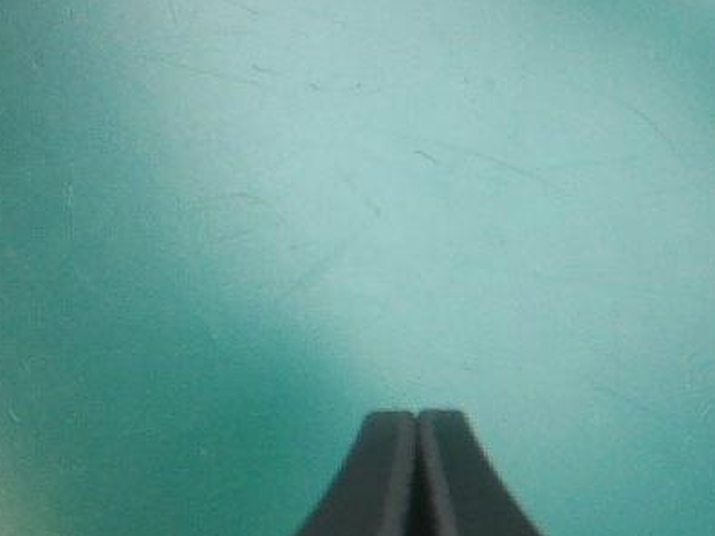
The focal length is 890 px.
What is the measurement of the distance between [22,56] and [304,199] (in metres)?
0.097

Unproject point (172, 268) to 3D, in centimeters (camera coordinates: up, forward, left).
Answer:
(0.0, 28.6, 5.8)

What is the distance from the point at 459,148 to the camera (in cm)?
29.6

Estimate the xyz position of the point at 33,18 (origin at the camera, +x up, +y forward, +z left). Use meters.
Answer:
(0.079, 0.287, 0.101)

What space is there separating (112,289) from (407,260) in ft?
0.304

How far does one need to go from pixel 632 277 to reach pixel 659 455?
0.199 feet

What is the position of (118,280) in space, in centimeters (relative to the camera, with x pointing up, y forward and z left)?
(-0.4, 28.4, 7.4)

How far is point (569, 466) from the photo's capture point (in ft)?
0.963

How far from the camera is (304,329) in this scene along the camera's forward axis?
0.288 metres

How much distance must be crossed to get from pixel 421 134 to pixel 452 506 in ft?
0.710

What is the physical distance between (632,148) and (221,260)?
14.5 cm

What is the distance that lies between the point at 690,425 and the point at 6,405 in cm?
21.9

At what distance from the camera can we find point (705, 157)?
0.307 metres

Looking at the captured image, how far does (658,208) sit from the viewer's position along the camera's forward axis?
304 millimetres

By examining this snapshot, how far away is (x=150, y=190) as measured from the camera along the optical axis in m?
0.286

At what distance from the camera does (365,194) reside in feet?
0.959

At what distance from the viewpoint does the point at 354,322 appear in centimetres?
29.0

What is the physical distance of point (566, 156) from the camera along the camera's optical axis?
30.1cm
